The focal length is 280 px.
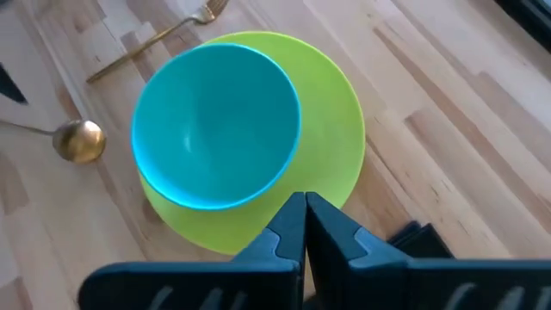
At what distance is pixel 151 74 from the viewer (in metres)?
0.349

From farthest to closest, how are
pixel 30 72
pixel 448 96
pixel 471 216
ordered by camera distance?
1. pixel 30 72
2. pixel 448 96
3. pixel 471 216

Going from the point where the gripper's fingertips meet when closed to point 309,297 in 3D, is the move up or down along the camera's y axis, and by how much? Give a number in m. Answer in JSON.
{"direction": "down", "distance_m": 0.126}

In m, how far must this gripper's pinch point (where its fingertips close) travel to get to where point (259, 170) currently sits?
0.165

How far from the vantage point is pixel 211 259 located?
298 mm

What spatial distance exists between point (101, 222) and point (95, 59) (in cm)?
20.9

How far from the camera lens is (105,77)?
1.160 feet

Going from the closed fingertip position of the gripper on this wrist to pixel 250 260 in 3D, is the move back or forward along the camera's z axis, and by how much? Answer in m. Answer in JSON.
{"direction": "back", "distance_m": 0.051}

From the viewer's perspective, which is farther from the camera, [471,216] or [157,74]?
[471,216]

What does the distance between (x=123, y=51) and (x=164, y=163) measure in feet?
0.649

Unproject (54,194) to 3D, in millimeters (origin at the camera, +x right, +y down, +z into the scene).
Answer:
(-264, 44, 324)

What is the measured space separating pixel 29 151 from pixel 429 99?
1.581 ft

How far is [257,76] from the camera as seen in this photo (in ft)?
0.832

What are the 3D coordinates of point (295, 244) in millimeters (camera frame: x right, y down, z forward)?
(4, 21, 66)

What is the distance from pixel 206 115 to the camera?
290 millimetres

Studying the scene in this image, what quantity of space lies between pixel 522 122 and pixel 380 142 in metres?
0.158

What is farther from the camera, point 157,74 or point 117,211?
point 117,211

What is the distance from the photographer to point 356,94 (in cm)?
32.8

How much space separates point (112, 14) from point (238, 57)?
24.8 centimetres

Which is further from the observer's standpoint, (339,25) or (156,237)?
(339,25)

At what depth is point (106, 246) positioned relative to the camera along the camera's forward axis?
0.307m

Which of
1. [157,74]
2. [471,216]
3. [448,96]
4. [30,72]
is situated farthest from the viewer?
[30,72]

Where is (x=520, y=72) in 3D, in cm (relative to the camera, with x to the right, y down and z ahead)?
(27.7, -9.6, 31.9)

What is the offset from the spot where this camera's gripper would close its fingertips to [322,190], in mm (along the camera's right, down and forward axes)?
(34, 18, 187)

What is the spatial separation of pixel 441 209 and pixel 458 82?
15.0 cm

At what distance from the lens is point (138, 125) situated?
0.818 ft

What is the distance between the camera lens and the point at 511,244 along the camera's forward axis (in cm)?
28.3
